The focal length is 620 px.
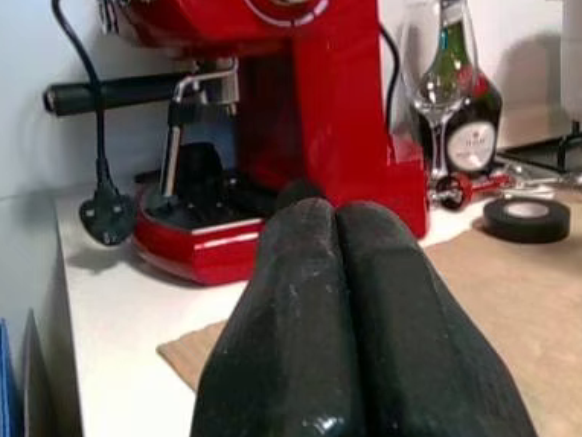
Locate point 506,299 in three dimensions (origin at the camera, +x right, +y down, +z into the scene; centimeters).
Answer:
(15.0, 5.6, 43.9)

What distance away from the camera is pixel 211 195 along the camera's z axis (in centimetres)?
57.7

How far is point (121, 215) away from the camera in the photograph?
1.719 ft

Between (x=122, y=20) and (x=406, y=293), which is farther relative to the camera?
(x=122, y=20)

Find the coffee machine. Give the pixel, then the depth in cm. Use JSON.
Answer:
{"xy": [264, 51], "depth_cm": 48.9}

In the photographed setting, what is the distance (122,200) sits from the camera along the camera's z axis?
525mm

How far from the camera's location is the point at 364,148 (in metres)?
0.523

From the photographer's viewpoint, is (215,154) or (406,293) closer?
(406,293)

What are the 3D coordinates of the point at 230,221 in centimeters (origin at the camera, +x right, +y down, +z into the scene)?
(-5.0, 0.2, 51.5)

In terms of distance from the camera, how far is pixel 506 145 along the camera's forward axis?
0.845 m

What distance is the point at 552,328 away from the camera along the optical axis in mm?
396

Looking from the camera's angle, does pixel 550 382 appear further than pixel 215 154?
No

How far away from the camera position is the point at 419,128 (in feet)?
2.250

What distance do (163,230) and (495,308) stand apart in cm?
26.6

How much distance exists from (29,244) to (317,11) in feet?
1.283

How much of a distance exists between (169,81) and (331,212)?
473 millimetres

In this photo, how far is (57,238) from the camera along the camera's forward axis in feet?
2.156

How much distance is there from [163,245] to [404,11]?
0.427 m
